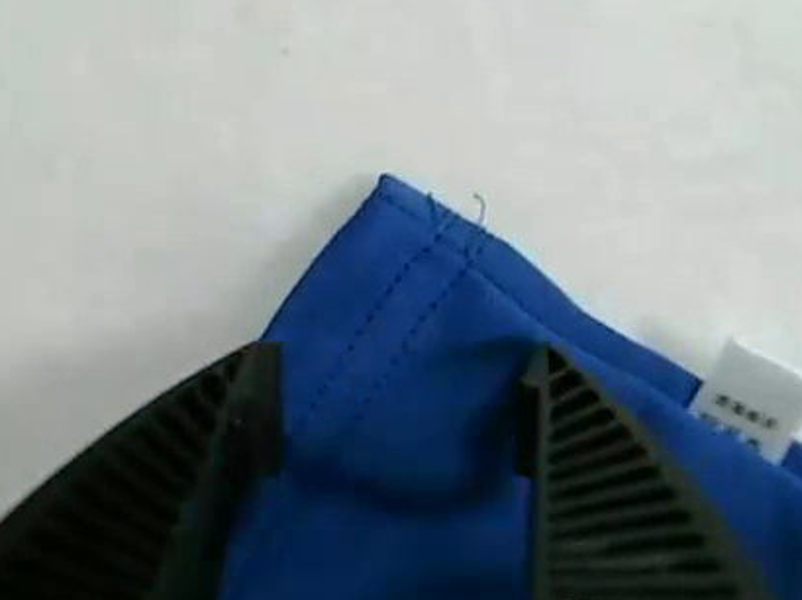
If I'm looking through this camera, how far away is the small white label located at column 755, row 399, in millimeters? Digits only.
138

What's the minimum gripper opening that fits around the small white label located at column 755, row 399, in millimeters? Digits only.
16

